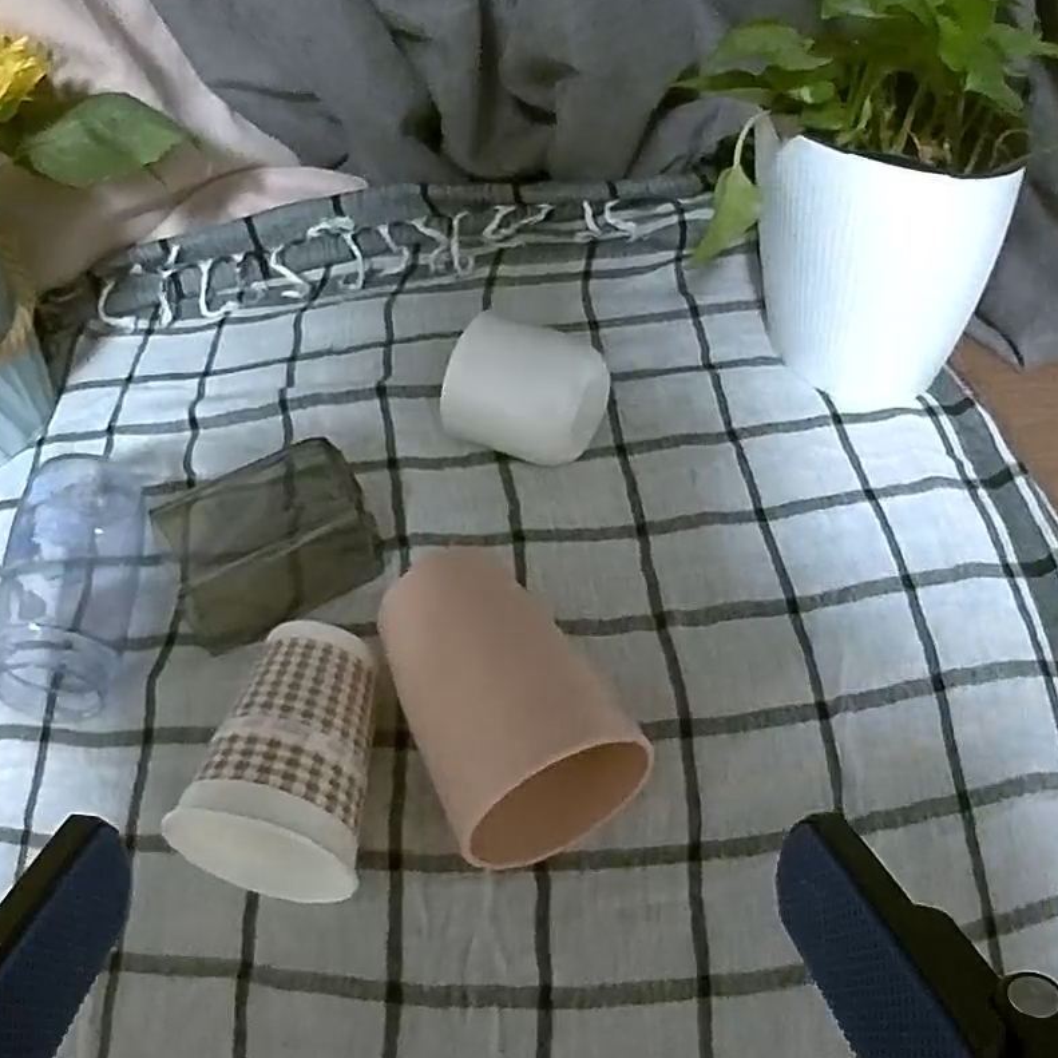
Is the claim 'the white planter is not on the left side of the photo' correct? yes
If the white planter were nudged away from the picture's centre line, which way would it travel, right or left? right
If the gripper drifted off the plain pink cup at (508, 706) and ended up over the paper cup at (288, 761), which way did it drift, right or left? left
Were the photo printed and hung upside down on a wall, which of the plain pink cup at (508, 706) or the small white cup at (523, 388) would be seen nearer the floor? the small white cup
